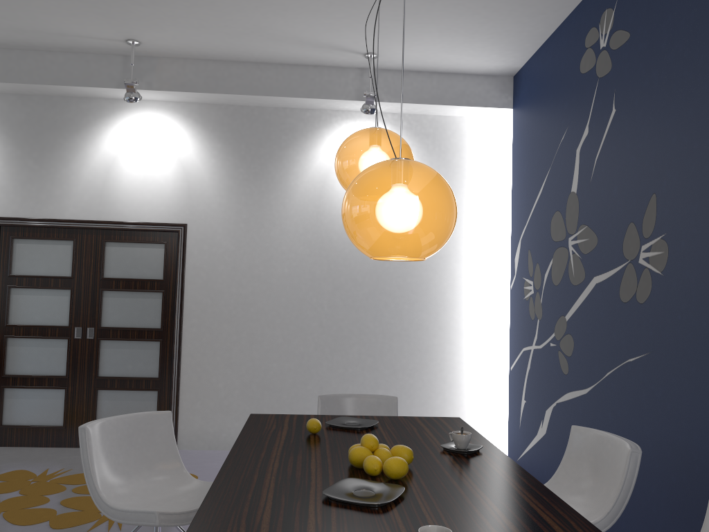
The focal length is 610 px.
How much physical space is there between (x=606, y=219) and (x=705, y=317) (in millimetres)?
1110

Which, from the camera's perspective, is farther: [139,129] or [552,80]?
[139,129]

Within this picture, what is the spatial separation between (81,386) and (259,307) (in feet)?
5.75

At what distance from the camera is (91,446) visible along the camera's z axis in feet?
9.03

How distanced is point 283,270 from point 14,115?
2.85 m

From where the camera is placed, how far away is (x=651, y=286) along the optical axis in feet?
10.6

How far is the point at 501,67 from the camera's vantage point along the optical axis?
5451mm

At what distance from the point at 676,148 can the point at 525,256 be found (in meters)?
2.20

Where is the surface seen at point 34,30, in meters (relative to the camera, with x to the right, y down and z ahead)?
(-2.59, -1.90, 4.97)

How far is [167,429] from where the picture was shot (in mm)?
3133

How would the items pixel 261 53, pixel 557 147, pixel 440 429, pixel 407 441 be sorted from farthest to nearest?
pixel 261 53 → pixel 557 147 → pixel 440 429 → pixel 407 441

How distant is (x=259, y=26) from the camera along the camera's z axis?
4773 millimetres

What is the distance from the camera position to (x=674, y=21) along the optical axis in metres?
3.10

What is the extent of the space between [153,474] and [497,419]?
366 centimetres

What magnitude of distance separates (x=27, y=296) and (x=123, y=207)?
1184mm

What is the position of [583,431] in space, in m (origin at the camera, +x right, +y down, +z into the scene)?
(1.13, 0.82, 3.04)

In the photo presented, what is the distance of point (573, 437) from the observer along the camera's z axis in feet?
10.1

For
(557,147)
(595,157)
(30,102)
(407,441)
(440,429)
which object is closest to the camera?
(407,441)

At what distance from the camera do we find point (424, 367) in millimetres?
5761

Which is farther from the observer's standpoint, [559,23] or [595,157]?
[559,23]

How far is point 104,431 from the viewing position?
2862mm

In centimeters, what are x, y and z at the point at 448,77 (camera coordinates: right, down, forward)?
(86, -173, 562)

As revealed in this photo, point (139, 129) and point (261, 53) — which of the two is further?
point (139, 129)
